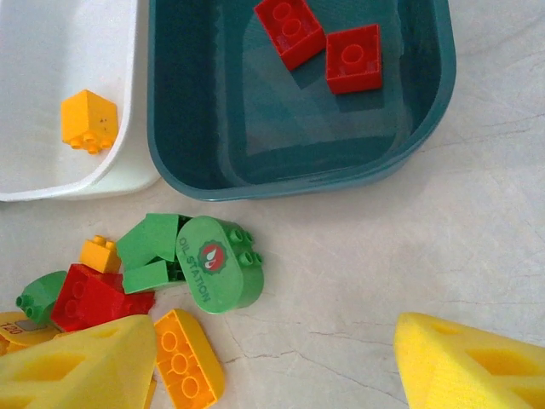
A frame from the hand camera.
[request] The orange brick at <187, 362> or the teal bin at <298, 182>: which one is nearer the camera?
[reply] The teal bin sits closer.
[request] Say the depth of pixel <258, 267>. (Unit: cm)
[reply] 22 centimeters.
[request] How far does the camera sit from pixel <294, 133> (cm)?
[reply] The camera is 23 centimeters from pixel <294, 133>.
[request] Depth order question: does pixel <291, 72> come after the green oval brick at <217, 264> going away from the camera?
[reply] yes
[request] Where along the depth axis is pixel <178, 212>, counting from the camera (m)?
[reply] Close to 0.26 meters.
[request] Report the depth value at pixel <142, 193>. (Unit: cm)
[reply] I'd say 28 centimeters.
